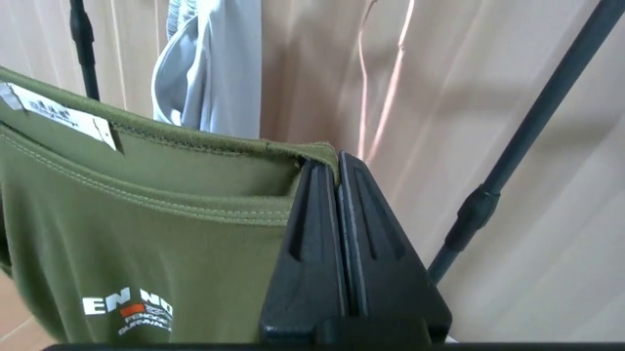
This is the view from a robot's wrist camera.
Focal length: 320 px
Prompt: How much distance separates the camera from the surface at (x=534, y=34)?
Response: 0.447 m

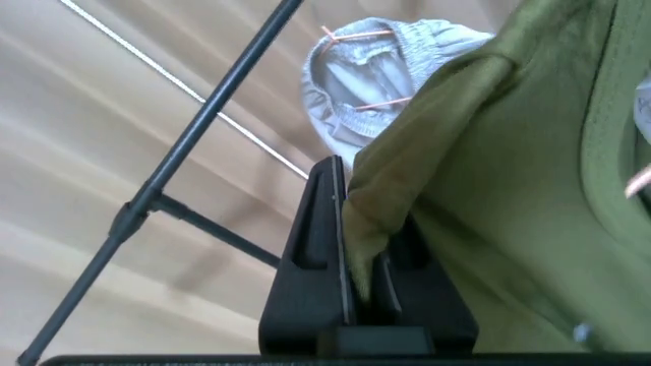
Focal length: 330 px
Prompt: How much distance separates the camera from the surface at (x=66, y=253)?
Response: 0.598 m

